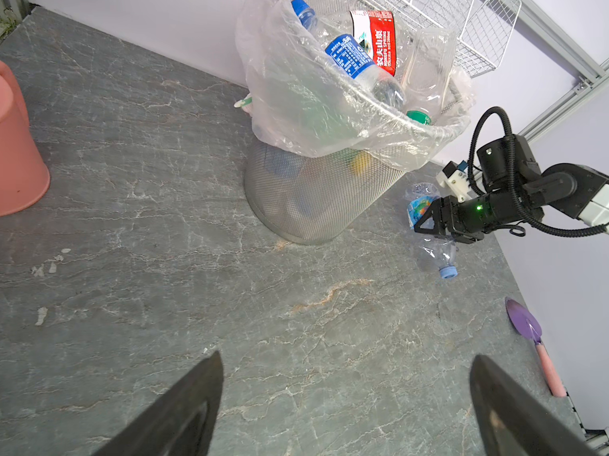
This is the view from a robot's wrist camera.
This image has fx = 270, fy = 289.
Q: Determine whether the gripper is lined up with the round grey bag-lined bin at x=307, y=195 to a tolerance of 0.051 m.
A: nope
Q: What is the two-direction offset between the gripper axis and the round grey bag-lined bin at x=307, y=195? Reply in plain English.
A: The alignment correction needed for the round grey bag-lined bin at x=307, y=195 in gripper coordinates is 0.043 m left and 0.051 m down.
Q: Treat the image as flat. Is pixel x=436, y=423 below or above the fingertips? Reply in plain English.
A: Pixel x=436, y=423 appears below the fingertips in the image.
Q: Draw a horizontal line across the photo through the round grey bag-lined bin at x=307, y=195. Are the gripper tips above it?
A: Nope.
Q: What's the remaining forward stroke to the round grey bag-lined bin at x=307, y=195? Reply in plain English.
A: For the fingertips to be even with the round grey bag-lined bin at x=307, y=195, the arm must advance 0.287 m.
